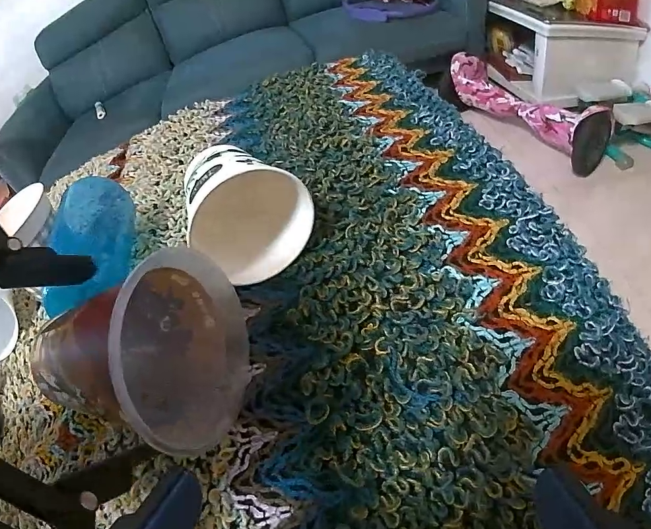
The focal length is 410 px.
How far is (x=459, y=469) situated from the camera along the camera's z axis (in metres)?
0.15

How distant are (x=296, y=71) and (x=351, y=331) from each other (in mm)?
358

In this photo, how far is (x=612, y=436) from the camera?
137 millimetres

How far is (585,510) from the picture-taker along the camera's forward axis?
62 mm

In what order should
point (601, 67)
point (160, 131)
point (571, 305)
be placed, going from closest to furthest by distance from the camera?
point (571, 305), point (160, 131), point (601, 67)

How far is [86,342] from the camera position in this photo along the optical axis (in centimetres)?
14.0

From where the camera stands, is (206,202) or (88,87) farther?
(88,87)

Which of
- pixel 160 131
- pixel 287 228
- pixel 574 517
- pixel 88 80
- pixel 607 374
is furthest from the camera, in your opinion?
pixel 88 80

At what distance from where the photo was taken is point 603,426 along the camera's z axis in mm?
141

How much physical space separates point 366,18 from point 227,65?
527mm

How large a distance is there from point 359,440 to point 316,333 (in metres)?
0.06

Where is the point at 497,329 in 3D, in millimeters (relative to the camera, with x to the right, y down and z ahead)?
(84, 30, 186)

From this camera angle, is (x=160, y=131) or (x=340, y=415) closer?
(x=340, y=415)

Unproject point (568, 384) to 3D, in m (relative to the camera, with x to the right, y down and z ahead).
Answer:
(0.112, 0.051, 0.159)

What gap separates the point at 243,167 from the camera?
20.9 cm

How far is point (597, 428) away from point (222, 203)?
213 mm

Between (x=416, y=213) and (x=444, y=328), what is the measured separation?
8.6cm

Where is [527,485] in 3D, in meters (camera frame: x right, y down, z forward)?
(0.083, 0.088, 0.134)

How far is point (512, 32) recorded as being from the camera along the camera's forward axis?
4.752 ft

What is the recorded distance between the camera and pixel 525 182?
0.25 m

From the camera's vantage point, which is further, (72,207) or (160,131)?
(160,131)

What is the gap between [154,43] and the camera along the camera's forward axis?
1.56 meters

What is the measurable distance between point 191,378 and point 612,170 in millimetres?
1464
